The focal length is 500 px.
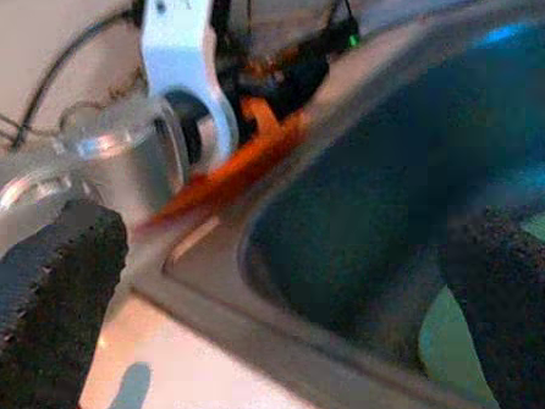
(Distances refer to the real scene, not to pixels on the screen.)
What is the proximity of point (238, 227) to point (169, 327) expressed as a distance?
9.5 cm

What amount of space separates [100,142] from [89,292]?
0.541 feet

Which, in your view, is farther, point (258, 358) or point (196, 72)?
point (196, 72)

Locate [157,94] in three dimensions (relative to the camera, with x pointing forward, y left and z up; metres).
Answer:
(0.281, 0.068, 0.065)

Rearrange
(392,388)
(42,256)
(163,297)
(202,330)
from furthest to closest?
(163,297) → (202,330) → (392,388) → (42,256)

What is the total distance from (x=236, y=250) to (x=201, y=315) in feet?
0.203

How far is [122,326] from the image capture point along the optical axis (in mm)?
319

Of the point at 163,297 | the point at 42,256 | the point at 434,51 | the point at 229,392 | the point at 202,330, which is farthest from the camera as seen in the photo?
the point at 434,51

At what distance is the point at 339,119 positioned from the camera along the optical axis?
0.445 metres

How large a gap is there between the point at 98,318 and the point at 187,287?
0.765 feet

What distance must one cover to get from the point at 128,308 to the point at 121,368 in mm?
62

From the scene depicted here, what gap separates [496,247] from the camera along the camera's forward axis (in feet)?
0.284

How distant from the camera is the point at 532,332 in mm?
78

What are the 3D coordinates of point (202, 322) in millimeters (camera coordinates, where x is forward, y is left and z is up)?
(273, 40, -65)

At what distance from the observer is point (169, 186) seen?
26.7cm

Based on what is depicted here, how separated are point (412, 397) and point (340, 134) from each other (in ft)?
0.923

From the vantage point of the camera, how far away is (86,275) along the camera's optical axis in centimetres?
8.2

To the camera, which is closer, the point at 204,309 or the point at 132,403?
the point at 132,403

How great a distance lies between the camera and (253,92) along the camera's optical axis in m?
0.324

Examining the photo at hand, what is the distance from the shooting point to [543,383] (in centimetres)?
7.6

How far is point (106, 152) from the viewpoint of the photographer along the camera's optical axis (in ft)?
0.760

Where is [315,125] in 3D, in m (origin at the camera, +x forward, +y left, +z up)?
(0.451, -0.039, 0.074)
